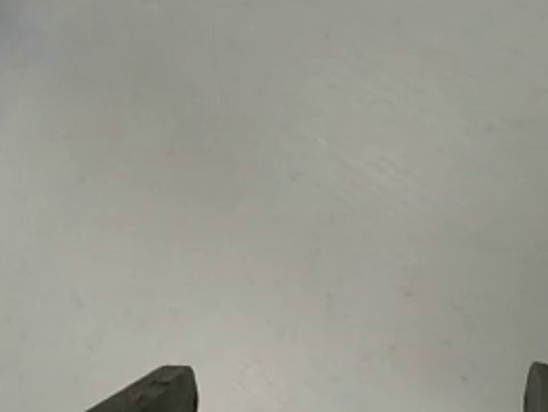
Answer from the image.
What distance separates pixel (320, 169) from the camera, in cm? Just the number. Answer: 34.4
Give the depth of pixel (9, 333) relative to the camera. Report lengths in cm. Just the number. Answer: 41.7
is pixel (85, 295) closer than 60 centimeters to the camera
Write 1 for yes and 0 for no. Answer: 1
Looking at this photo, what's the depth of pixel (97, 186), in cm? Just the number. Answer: 41.4
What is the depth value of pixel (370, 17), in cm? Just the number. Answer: 35.3
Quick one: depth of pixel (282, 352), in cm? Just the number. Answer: 32.8
